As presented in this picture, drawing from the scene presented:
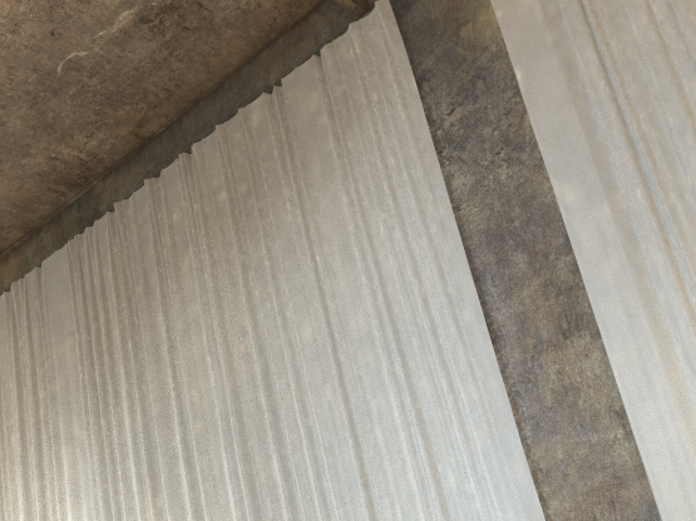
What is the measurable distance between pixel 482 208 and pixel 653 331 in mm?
2189

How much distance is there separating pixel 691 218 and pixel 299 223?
410 centimetres

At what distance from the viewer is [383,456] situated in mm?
9799

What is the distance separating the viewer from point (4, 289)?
1478 centimetres

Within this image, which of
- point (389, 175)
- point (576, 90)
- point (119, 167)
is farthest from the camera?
point (119, 167)

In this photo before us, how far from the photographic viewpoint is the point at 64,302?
44.4 ft

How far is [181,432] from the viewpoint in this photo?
37.7 ft

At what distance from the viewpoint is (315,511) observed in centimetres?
1010

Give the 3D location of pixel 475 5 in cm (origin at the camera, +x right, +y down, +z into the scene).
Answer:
(120, -240, 1084)

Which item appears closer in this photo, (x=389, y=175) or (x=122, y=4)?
(x=389, y=175)

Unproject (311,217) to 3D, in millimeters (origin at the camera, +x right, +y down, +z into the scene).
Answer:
(-369, -425, 11158)

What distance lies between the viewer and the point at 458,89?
1068 centimetres

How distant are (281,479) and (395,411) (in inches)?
56.2

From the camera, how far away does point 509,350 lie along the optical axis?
9.47 metres

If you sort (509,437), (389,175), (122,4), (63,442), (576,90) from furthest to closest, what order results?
1. (63,442)
2. (122,4)
3. (389,175)
4. (576,90)
5. (509,437)

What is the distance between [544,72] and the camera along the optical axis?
9890mm

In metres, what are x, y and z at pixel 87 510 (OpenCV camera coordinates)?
(-2.95, 2.83, 12.14)

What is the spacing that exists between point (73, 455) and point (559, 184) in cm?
656

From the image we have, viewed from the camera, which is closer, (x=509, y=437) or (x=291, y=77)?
(x=509, y=437)

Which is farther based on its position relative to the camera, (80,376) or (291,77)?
(80,376)

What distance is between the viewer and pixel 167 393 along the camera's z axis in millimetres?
11867

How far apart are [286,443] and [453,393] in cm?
197

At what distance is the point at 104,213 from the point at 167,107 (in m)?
1.65
